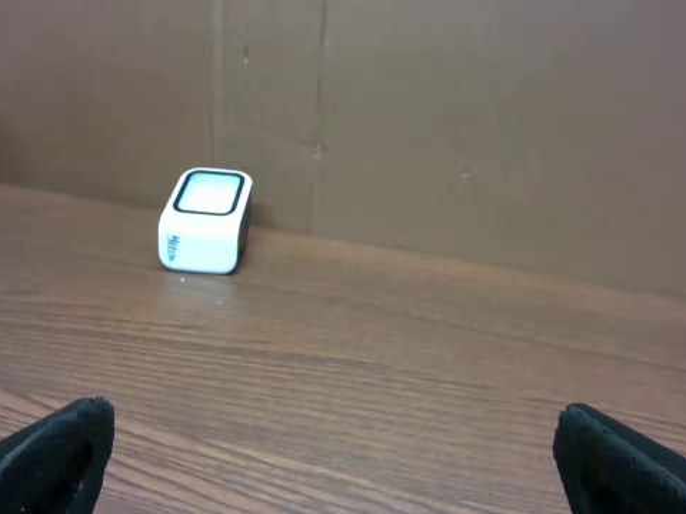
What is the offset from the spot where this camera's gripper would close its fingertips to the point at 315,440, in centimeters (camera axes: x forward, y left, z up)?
(22.5, 1.8, -9.3)

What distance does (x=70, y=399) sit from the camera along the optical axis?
1.097 feet

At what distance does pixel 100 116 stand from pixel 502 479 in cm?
66.9

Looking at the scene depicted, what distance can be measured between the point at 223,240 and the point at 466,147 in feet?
1.004

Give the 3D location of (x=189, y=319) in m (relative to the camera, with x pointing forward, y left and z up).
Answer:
(0.439, 0.146, -0.059)

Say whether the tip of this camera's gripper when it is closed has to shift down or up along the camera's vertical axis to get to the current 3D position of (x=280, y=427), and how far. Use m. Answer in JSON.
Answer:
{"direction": "down", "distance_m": 0.087}

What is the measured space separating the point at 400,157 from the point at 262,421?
37.1 centimetres

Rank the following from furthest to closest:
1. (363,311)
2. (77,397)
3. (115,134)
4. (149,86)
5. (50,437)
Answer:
1. (115,134)
2. (149,86)
3. (363,311)
4. (77,397)
5. (50,437)

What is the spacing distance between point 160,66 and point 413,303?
0.451m

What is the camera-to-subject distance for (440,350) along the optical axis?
1.407 feet

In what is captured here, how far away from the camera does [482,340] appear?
0.449 meters

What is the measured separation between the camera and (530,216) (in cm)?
57.3

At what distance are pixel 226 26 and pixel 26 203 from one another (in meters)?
0.392

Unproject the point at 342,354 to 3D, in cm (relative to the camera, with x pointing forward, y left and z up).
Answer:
(40.9, 0.1, -8.6)

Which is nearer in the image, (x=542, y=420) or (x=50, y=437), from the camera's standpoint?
(x=50, y=437)

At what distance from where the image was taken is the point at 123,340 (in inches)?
15.79

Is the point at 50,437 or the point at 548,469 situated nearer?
the point at 50,437

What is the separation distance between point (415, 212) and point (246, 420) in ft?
1.193

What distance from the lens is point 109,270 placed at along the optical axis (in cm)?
50.8

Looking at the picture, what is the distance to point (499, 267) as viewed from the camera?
60.4 cm

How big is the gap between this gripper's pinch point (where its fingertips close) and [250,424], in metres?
0.257

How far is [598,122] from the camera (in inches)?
20.37

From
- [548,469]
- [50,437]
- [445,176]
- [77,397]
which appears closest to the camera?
[50,437]

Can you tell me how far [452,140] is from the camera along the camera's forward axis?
0.560 metres

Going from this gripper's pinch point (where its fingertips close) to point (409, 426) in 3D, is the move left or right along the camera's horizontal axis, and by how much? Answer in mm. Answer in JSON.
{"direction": "right", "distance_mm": 50}

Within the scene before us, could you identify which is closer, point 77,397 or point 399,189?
point 77,397

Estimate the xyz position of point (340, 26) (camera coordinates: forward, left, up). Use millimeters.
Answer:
(537, 2, 269)
